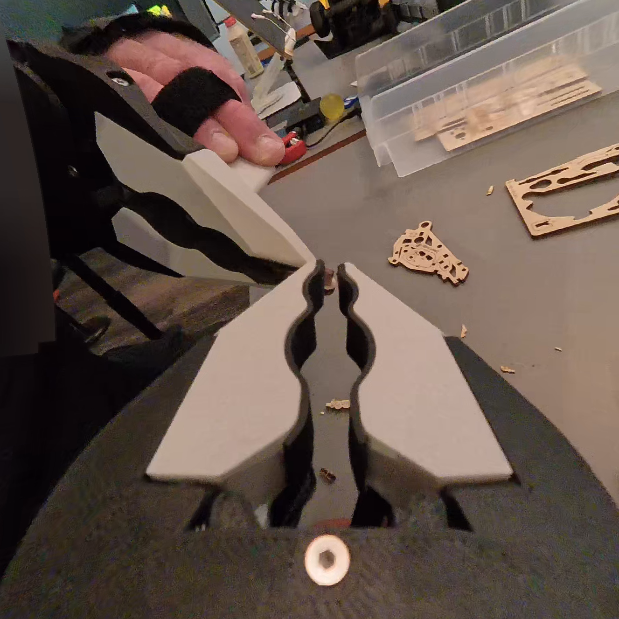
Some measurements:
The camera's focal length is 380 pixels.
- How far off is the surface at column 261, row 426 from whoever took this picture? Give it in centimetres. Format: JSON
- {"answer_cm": 7.3}
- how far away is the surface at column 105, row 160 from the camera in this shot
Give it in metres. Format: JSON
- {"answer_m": 0.169}
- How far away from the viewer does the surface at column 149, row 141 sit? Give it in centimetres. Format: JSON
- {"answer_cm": 14.5}
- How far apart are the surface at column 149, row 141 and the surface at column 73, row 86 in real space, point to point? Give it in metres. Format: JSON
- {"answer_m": 0.036}
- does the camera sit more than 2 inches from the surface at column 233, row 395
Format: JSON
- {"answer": true}
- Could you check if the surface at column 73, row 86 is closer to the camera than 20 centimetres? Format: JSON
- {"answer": true}
